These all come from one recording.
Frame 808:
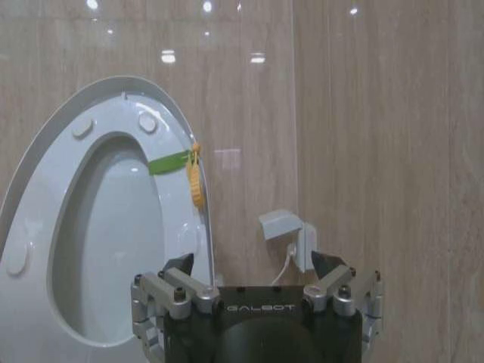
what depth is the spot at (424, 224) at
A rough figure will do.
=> Roughly 35 cm.
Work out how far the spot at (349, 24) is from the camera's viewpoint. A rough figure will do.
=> Roughly 53 cm.
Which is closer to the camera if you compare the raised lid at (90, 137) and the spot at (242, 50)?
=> The raised lid at (90, 137).
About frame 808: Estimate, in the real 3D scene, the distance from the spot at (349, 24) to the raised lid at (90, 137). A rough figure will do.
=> Roughly 58 cm.
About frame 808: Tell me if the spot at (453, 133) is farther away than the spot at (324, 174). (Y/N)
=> N.
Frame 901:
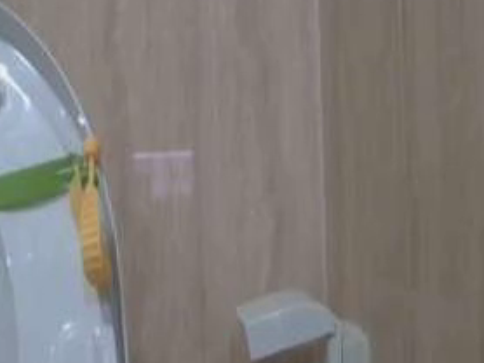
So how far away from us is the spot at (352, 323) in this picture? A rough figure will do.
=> Roughly 78 cm.
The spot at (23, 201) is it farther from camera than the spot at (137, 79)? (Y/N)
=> N.
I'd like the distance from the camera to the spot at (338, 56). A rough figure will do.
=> Roughly 83 cm.
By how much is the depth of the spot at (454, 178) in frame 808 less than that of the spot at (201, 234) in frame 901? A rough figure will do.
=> 49 cm.
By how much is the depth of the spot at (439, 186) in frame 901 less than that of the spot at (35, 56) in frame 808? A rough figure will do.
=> 17 cm.
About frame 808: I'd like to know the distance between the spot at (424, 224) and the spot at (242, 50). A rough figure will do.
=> Roughly 67 cm.
